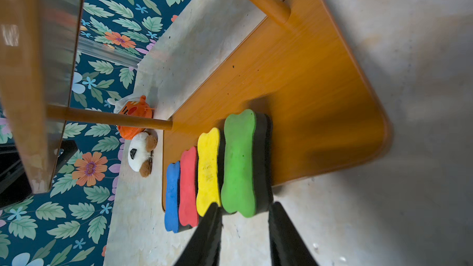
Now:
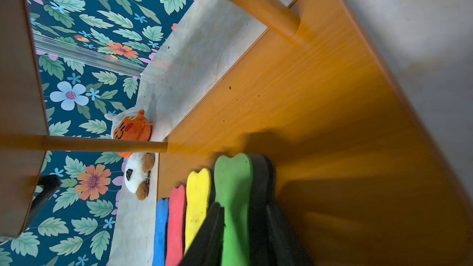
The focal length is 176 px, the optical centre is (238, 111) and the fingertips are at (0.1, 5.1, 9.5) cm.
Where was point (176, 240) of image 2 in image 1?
[188, 188]
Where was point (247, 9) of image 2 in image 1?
[252, 0]
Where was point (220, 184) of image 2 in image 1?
[229, 135]
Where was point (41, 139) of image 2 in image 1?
[65, 109]
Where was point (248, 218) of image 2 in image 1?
[252, 153]
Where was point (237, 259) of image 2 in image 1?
[243, 180]
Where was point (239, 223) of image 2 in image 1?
[245, 157]
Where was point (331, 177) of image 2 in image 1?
[309, 118]
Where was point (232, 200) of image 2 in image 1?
[240, 142]
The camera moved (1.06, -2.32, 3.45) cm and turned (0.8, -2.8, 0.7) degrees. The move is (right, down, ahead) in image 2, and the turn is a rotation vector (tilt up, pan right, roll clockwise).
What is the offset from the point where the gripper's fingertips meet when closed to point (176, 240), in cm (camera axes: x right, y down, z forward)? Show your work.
Same point in image 1: (188, 188)
Lens distortion: small
Corrected for the turn = (188, 188) rotated by (-0.8, 2.8, -0.7) degrees = (198, 191)
Disparity in y = 191 - 240 = -49 px
Pixels from centre = 191 - 111 = 80 px
Depth = (focal length * move down - pixels from centre * move ahead) / disparity = (176 * (-2.32) - 80 * 3.45) / (-49) = (-408.32 - 276) / (-49) = -684.32 / (-49) = 14.0 cm
Right of the camera ≈ -5.1 cm
Down from the camera ≈ 9.6 cm
Offset = (right, down, depth) - fingertips = (-5.1, 9.6, 14.0) - (0.1, 5.1, 9.5) = (-5.2, 4.5, 4.5) cm
Between the fingers? no
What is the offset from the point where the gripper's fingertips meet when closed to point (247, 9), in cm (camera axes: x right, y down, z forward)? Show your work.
Same point in image 1: (252, 0)
Lens distortion: small
Corrected for the turn = (252, 0) rotated by (-0.8, 2.8, -0.7) degrees = (259, 3)
Disparity in x = 259 - 247 = 12 px
Pixels from centre = 259 - 238 = 21 px
Depth = (focal length * move right - pixels from centre * move ahead) / disparity = (176 * 1.06 - 21 * 3.45) / 12 = (186.56 - 72.45) / 12 = 114.11 / 12 = 9.5 cm
Right of the camera ≈ 0.4 cm
Down from the camera ≈ -5.1 cm
Offset = (right, down, depth) - fingertips = (0.4, -5.1, 9.5) - (0.1, 5.1, 9.5) = (0.3, -10.2, 0.0) cm
Between the fingers? no
